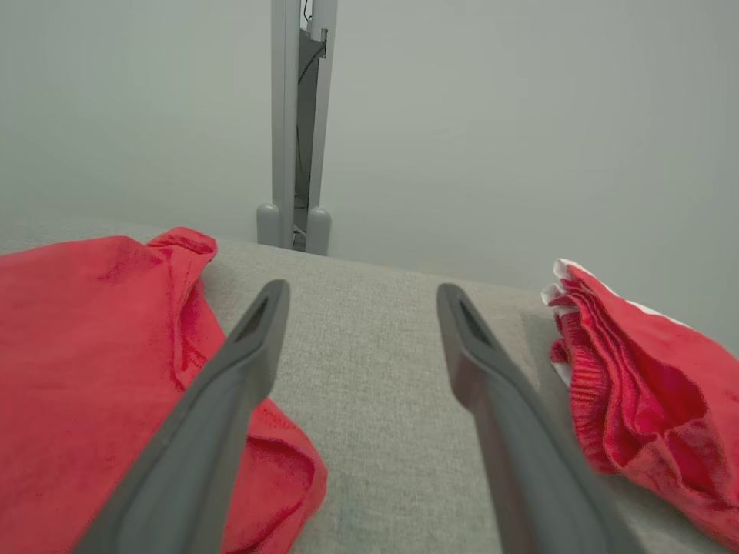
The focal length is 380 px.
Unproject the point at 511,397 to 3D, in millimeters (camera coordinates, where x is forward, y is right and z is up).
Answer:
(72, 27, -23)

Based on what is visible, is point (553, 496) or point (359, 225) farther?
point (359, 225)

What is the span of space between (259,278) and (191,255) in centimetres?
5.4

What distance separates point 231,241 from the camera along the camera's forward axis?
1.114 feet

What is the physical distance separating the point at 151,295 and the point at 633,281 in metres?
0.75

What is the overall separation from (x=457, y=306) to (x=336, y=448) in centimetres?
11.4

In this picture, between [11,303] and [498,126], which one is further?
[498,126]

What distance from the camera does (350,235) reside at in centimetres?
65.6

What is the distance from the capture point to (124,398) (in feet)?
0.47

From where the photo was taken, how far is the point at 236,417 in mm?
71

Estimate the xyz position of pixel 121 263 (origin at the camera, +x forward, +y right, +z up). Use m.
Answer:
(0.225, -0.152, 0.008)

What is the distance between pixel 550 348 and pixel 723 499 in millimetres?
111

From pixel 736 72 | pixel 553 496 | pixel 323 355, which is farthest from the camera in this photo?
pixel 736 72

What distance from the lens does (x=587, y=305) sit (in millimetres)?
219

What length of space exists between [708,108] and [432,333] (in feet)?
1.82

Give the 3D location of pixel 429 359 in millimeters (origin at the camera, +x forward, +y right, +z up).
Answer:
(233, 37, -51)

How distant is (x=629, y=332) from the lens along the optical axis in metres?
0.19

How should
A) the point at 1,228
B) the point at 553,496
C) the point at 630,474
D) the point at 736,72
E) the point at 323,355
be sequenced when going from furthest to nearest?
the point at 736,72, the point at 1,228, the point at 323,355, the point at 630,474, the point at 553,496

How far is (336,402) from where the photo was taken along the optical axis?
0.644 feet

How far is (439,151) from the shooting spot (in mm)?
560

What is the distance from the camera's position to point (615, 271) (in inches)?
25.97

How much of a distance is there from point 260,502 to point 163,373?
0.241 feet
